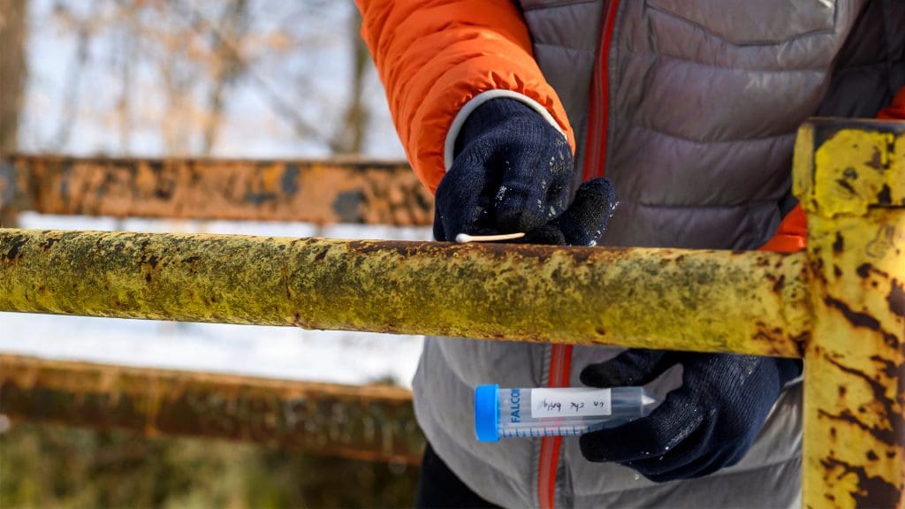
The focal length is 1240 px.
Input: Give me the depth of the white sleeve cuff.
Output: 82.8 centimetres
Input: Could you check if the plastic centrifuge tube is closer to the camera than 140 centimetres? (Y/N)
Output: Y
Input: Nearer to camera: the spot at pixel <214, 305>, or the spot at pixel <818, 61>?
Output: the spot at pixel <214, 305>
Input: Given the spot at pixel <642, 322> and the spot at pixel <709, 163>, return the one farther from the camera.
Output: the spot at pixel <709, 163>
